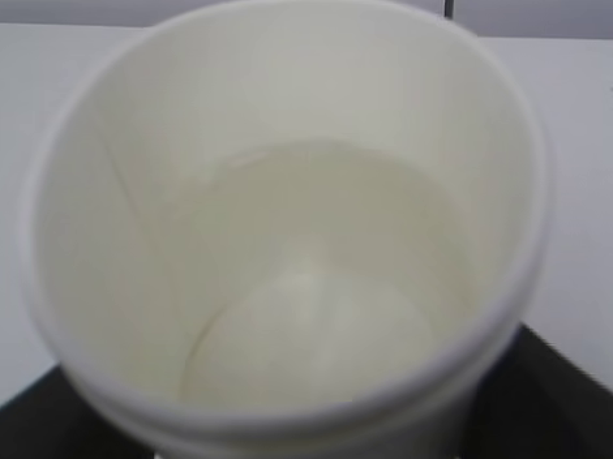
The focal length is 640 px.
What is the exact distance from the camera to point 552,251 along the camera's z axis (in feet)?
0.64

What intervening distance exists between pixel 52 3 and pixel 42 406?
0.30 metres

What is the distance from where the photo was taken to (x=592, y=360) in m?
0.17

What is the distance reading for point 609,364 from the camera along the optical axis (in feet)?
0.55

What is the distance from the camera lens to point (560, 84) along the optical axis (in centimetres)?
25.1

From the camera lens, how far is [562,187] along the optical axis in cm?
21.3

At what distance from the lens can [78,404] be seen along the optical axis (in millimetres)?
86

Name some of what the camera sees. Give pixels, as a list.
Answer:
- water-filled cup (284, 254)

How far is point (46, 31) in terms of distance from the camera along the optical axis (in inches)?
12.33

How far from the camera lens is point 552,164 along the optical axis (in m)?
0.22

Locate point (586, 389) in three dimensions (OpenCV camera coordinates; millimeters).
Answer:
(35, 20, 82)

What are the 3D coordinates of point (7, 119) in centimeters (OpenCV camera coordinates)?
(-12.4, -4.6, 26.5)

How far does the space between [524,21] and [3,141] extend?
23.6cm

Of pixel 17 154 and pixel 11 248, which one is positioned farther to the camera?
pixel 17 154
